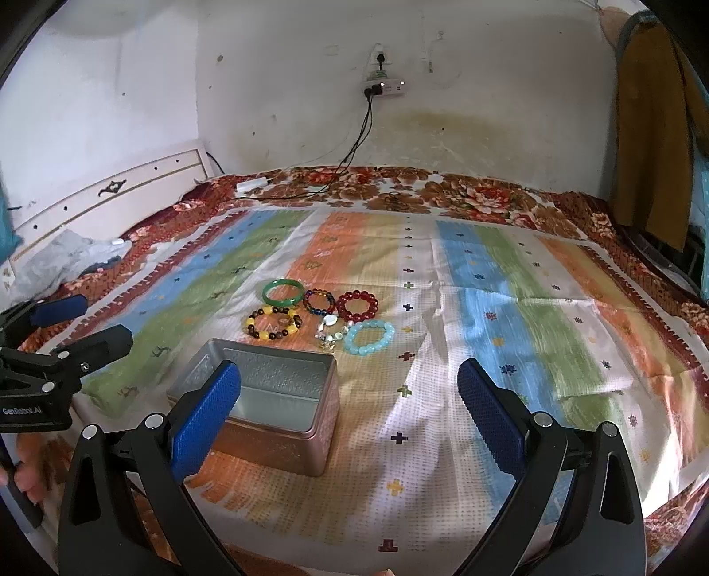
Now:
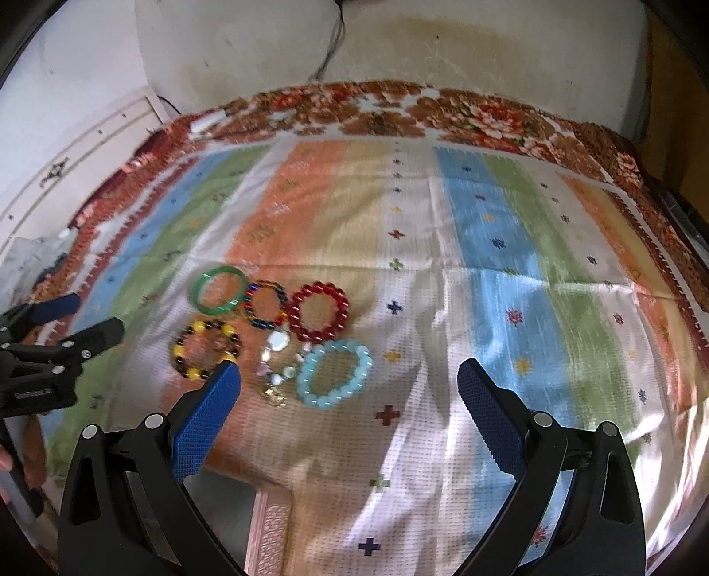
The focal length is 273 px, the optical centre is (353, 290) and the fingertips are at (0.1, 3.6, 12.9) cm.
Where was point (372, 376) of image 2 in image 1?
[394, 338]
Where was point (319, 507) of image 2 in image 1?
[360, 410]
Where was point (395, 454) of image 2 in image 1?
[413, 376]
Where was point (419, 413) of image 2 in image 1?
[427, 355]
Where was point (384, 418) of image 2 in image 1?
[404, 357]
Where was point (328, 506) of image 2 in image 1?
[367, 409]
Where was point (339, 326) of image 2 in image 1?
[372, 313]
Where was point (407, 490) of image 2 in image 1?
[423, 401]
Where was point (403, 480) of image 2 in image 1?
[420, 393]
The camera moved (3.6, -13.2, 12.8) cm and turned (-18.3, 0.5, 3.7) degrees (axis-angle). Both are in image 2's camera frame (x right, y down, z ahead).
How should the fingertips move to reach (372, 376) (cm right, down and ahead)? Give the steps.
In image 1: (394, 338)
Lens distortion: small
With the camera's turn undone = (394, 338) rotated by (18.3, -0.5, -3.7) degrees = (392, 247)
Parallax in y = 247 - 376 = -129 px
Pixels from centre = 247 - 290 = -43 px
Depth = (focal length * move down - pixels from centre * move ahead) / parallax = (273 * (-13.2) - (-43) * 12.8) / (-129) = (-3603.6 - (-550.4)) / (-129) = -3053.2 / (-129) = 23.7 cm
Right of the camera ~ 1.7 cm
Down from the camera ~ 7.7 cm
From the fingertips = (right, down, depth) - fingertips = (1.7, 7.7, 23.7) - (0.1, 3.6, 12.9) = (1.6, 4.1, 10.8) cm
Between the fingers? no
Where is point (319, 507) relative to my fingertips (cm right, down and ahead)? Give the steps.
In image 1: (360, 410)
Lens distortion: too large to triangulate
Estimated depth ~ 15.9 cm
Right of the camera ~ -2.6 cm
Down from the camera ~ 16.7 cm
From the fingertips = (right, down, depth) - fingertips = (-2.6, 16.7, 15.9) - (0.1, 3.6, 12.9) = (-2.7, 13.1, 3.0) cm
Between the fingers? no
